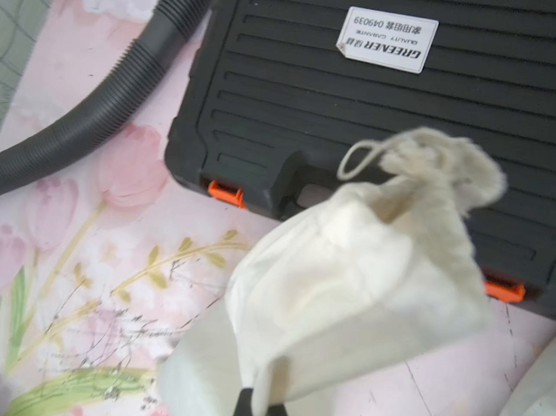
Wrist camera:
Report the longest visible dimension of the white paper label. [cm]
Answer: approx. 6.9 cm
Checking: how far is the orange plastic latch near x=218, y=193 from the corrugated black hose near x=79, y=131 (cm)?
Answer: approx. 21.5 cm
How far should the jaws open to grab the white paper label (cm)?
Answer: approx. 4.1 cm
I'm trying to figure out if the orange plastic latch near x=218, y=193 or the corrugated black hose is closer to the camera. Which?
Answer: the orange plastic latch
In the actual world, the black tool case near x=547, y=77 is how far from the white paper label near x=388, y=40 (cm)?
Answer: approx. 11.1 cm
